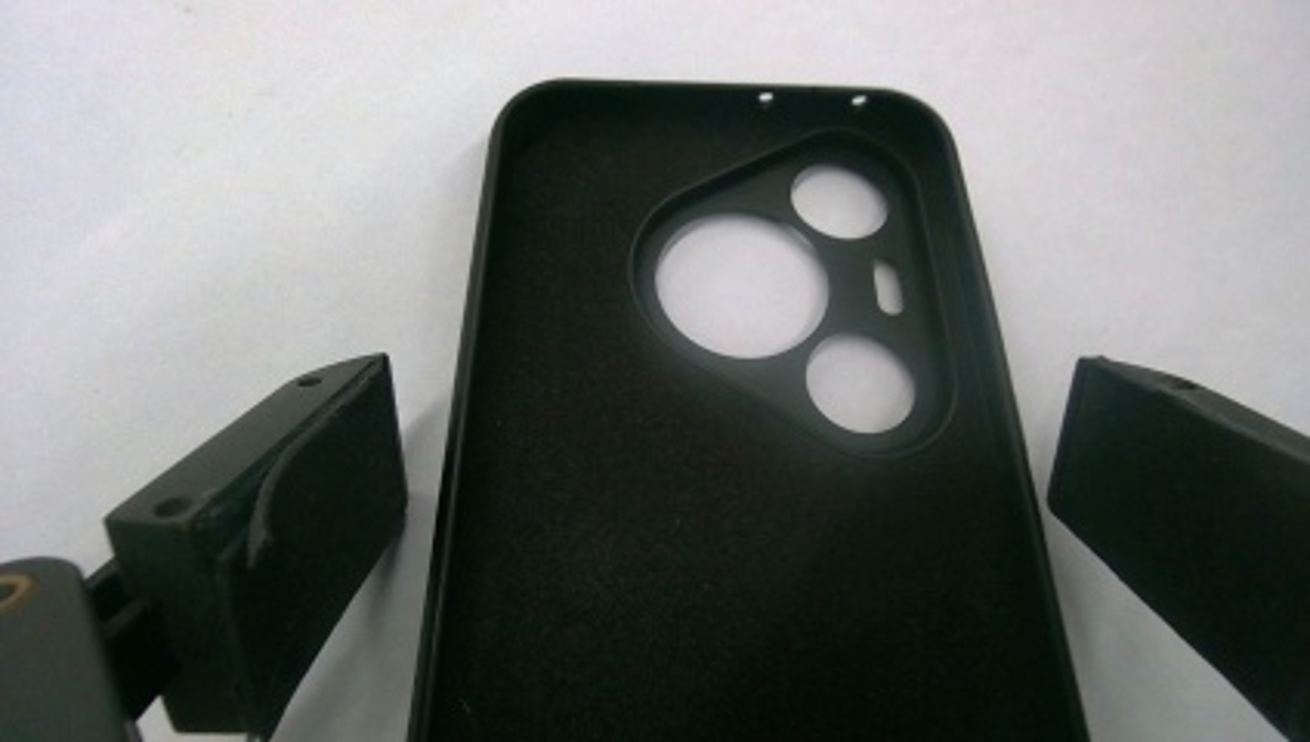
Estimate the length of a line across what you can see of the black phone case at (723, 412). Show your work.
True size ≈ 8.4 cm
Edges: (452, 412), (1014, 412)
Size in the image = 1014 − 452 = 562 px
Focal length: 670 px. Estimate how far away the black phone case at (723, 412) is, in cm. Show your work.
Distance from the camera = focal length × true size / size in the image = 670 × 8.4 / 562 = 10.0 cm
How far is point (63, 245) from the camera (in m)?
0.11
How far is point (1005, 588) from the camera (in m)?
0.09
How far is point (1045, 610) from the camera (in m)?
0.09
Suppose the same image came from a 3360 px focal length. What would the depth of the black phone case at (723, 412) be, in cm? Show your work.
Distance from the camera = focal length × true size / size in the image = 3360 × 8.4 / 562 = 50.2 cm
